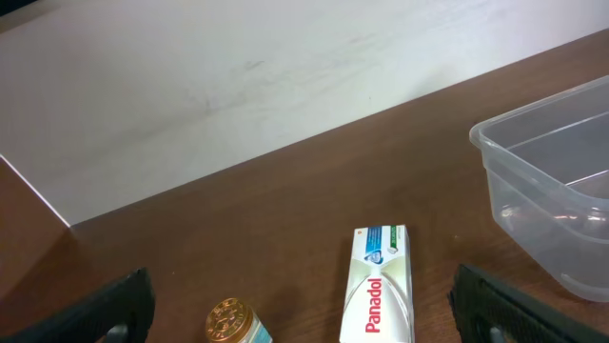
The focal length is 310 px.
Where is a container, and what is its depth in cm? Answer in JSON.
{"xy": [233, 325], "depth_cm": 22.9}
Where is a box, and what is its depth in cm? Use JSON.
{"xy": [377, 313], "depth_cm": 23.3}
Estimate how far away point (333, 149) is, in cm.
55.2
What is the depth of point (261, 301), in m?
0.317
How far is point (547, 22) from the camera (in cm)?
57.0
